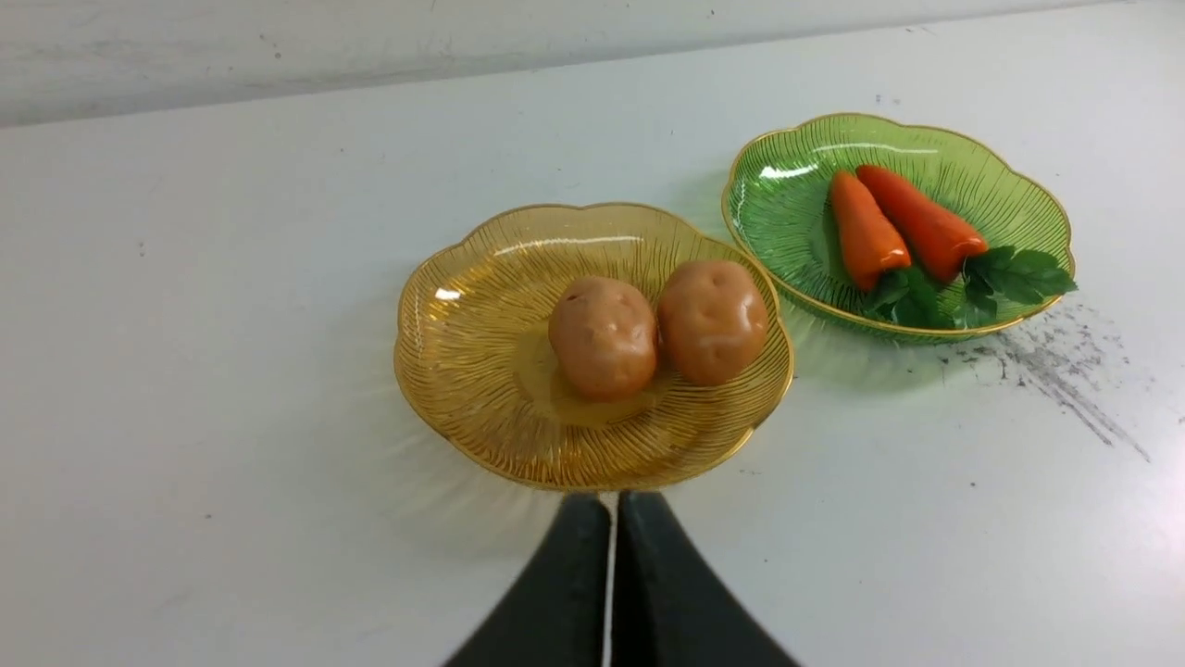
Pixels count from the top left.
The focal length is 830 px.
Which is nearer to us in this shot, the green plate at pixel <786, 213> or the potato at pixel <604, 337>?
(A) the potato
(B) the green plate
A
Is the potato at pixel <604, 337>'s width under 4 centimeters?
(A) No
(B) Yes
A
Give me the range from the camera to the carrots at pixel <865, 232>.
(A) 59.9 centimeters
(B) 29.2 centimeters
A
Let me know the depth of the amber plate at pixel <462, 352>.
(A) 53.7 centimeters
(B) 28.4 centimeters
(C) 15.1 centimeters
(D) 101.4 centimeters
A
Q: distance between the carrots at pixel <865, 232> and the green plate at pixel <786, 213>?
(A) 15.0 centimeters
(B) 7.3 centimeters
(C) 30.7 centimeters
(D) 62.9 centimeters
B
